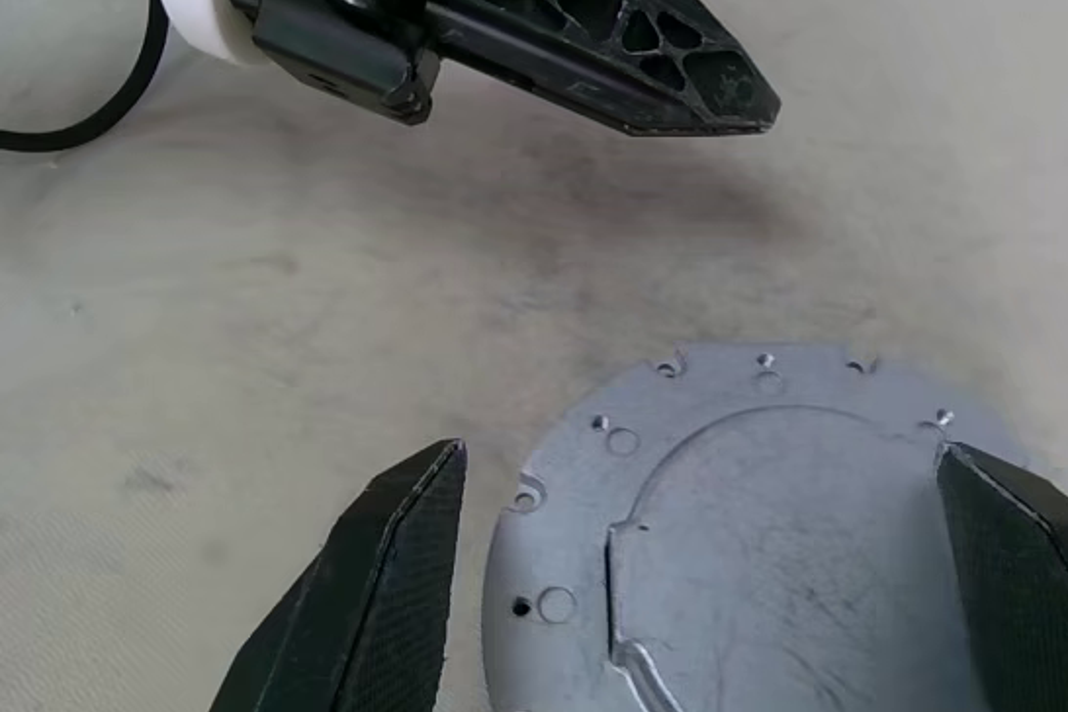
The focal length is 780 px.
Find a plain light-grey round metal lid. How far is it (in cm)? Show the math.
Position in the image: (724, 628)
Opposite edges: (486, 584), (955, 584)
Apparent span = 955 - 486 = 469 px
Real span ~ 6.0 cm
Distance = focal length * real span / apparent span = 780 * 6.0 / 469 = 10.0 cm
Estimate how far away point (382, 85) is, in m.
0.156
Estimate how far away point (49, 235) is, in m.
0.207
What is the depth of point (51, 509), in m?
0.156
